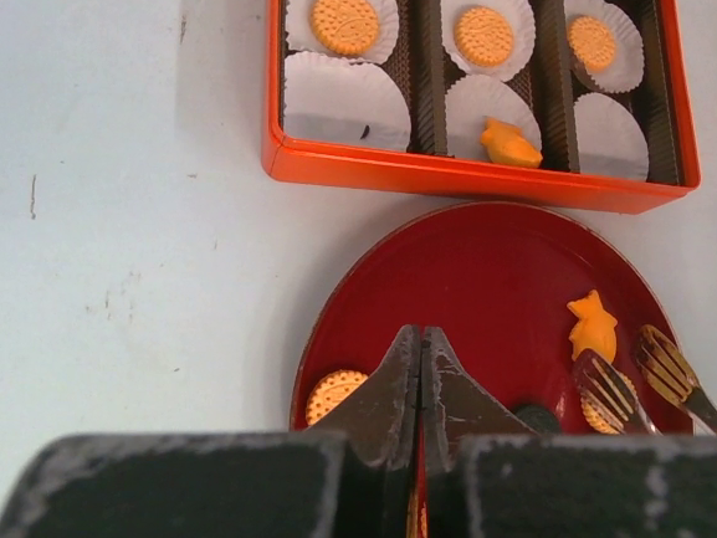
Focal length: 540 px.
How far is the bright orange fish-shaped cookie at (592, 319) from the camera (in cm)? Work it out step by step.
Real size ≈ 4.5 cm
Edge pixels: (592, 291), (592, 348)
Apparent size = 348 - 291 = 57 px
Depth = focal length × real size / apparent size = 540 × 4.5 / 57 = 42.6 cm
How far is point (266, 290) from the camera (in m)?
0.334
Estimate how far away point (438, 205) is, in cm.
38.8
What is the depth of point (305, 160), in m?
0.318
